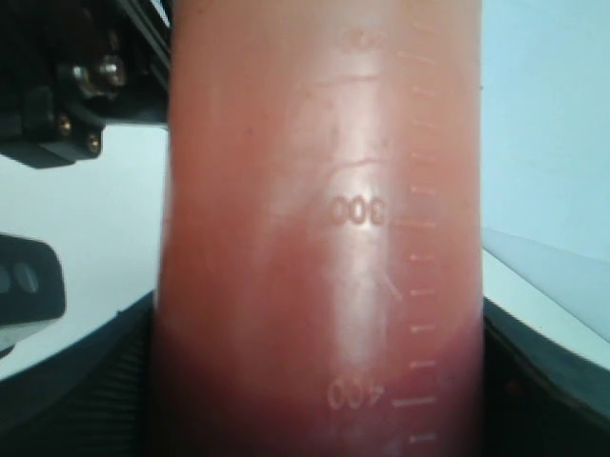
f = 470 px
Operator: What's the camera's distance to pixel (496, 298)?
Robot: 41 cm
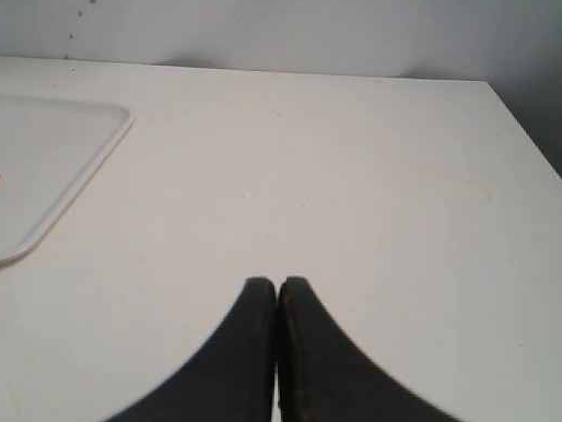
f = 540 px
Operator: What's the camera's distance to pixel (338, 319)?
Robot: 36 cm
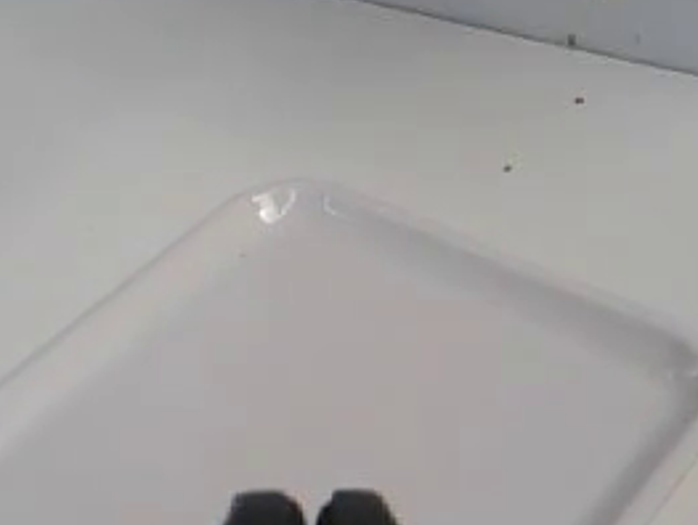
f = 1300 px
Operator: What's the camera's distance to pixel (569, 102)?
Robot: 55 cm
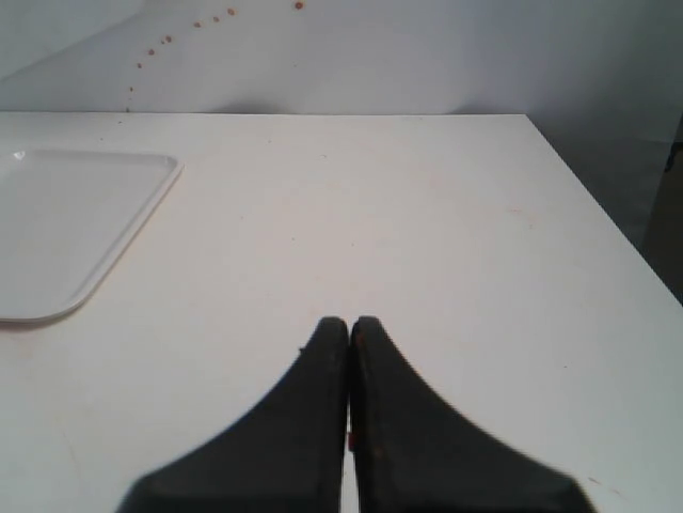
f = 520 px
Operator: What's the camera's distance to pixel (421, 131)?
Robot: 68 cm
